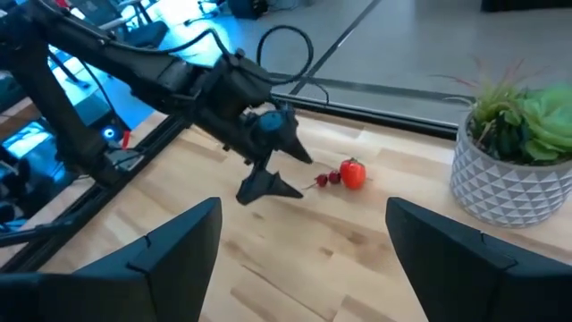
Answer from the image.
Moving straight along its axis, the tool tip reaches the level of the red fruit at 334,177 after 37.3cm.
To be in line with the red fruit at 334,177, the fingertips should slide 7.7cm to the right.
